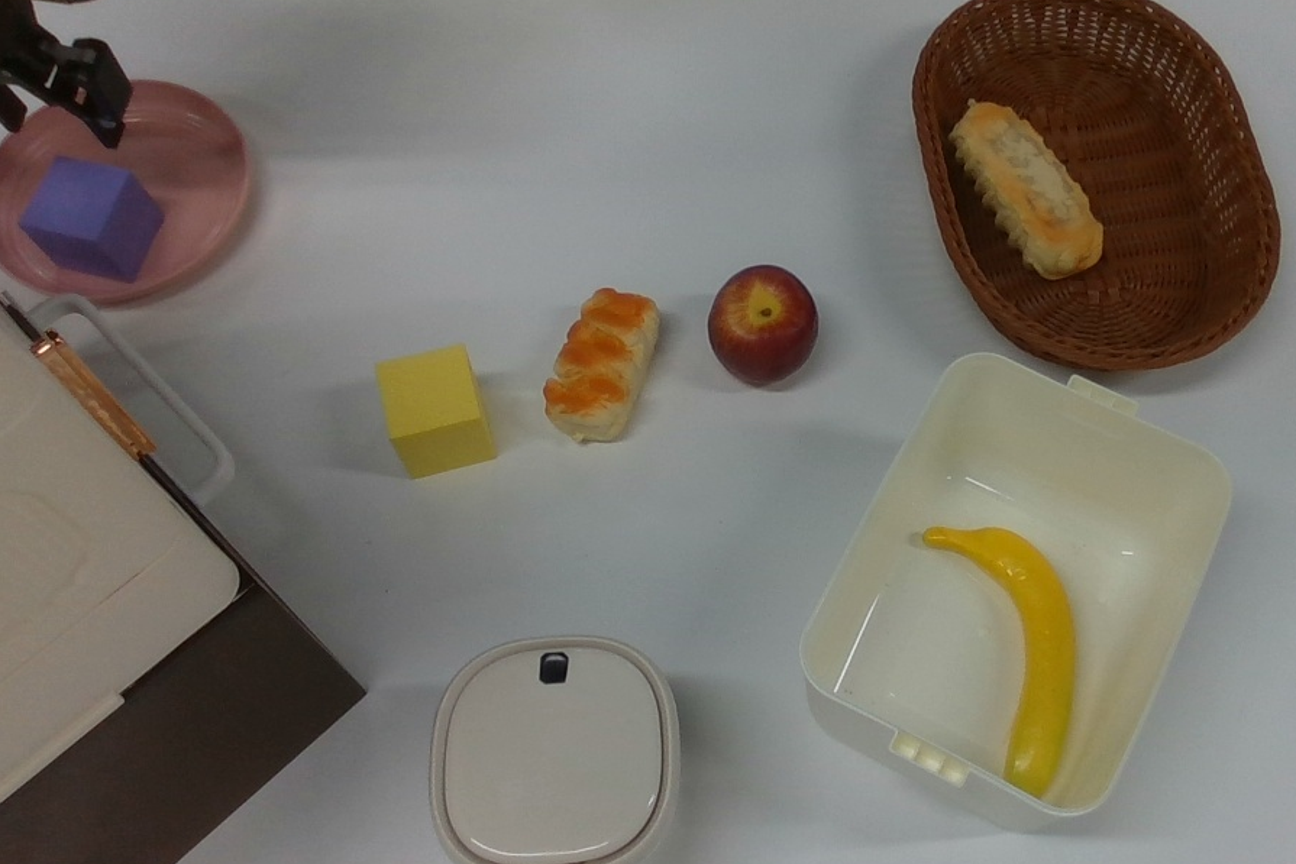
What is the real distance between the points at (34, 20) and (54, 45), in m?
0.020
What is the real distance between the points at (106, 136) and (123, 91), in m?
0.047
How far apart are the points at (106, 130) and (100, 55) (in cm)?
8.5
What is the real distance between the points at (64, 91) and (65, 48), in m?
0.040
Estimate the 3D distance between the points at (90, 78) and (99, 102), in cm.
3.0
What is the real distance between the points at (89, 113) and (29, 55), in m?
0.061
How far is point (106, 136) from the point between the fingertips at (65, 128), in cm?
4.2
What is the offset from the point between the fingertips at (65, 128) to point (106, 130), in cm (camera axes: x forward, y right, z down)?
-1.9, 3.9, 0.7
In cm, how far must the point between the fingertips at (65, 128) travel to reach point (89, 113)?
6.7
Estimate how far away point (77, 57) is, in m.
0.812
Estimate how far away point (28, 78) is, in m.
0.822
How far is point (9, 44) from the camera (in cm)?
78.2
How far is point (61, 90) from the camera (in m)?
0.843
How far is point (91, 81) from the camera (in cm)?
81.8
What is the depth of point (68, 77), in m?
0.846
